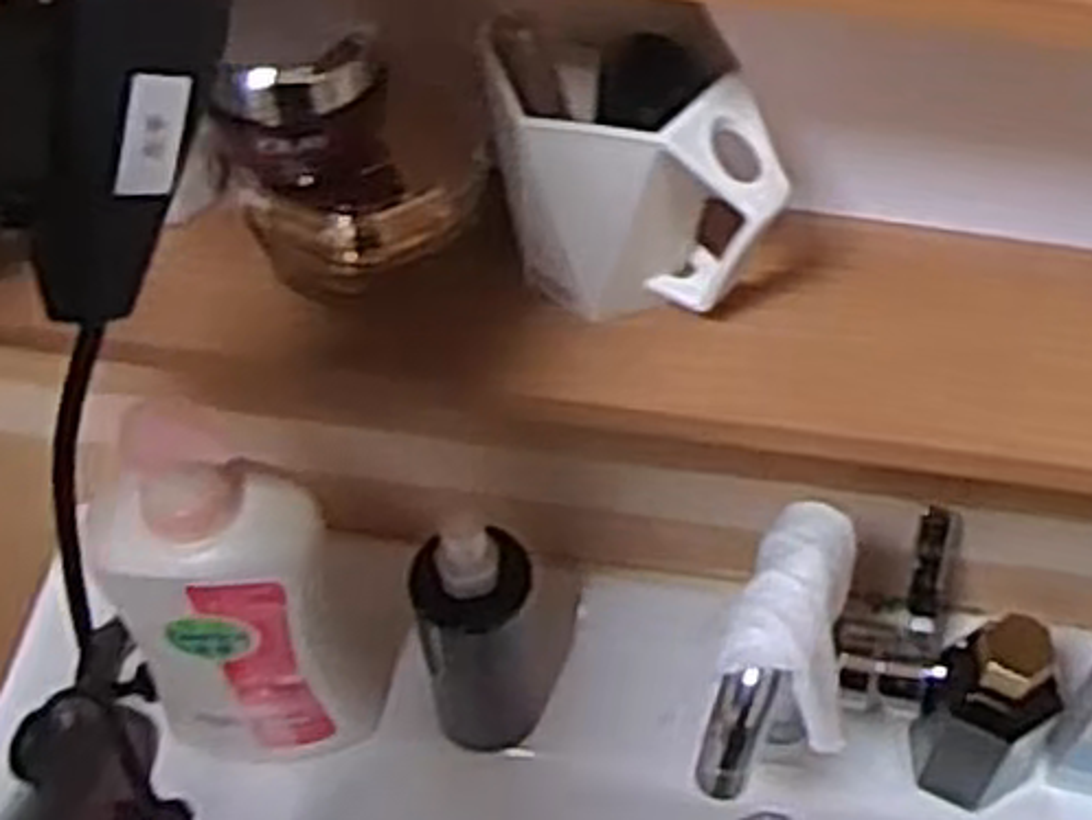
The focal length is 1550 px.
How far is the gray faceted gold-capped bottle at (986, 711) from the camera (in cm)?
77.5
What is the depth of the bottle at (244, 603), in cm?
72.3
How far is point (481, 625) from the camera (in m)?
0.734
